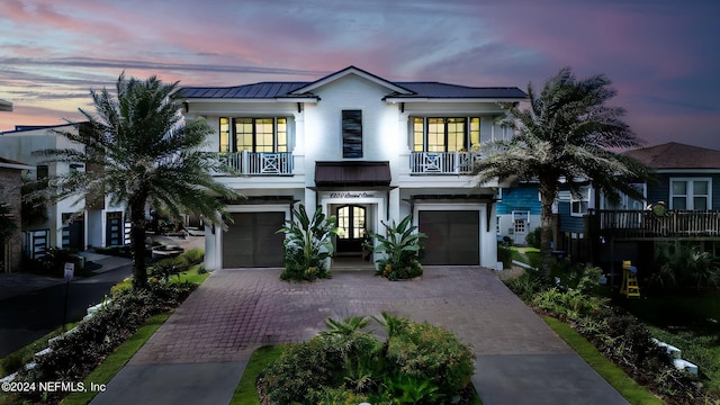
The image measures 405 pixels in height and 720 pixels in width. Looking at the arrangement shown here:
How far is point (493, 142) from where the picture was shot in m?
15.0

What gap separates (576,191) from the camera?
14688 mm

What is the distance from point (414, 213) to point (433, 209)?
2.81 feet

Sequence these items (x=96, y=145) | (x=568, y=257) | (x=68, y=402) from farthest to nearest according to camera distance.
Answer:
(x=568, y=257) > (x=96, y=145) > (x=68, y=402)

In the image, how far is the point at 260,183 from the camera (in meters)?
17.2

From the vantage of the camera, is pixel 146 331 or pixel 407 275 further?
pixel 407 275

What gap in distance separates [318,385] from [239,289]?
781 cm

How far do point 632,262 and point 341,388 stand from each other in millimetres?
19432

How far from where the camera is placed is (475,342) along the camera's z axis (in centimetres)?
1038

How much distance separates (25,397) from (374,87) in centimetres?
1450

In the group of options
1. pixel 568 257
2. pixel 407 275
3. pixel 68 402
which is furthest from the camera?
pixel 568 257

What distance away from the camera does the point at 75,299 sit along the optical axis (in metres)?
16.0

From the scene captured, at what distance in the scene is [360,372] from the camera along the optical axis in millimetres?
7723

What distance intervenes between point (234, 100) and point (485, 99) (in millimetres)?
10137

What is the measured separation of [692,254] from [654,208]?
2370 mm

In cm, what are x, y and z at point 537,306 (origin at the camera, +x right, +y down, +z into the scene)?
(539, 317, 1287)

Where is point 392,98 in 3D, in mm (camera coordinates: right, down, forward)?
(1296, -4207, 17094)

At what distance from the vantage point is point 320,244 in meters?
16.2

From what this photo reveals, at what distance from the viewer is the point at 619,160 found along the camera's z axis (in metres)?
13.5

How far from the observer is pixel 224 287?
14.8 metres

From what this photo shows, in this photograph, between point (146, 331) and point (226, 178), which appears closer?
point (146, 331)

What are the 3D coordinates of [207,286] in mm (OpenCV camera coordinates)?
(-5391, 2964, 14953)

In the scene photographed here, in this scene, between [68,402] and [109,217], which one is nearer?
[68,402]
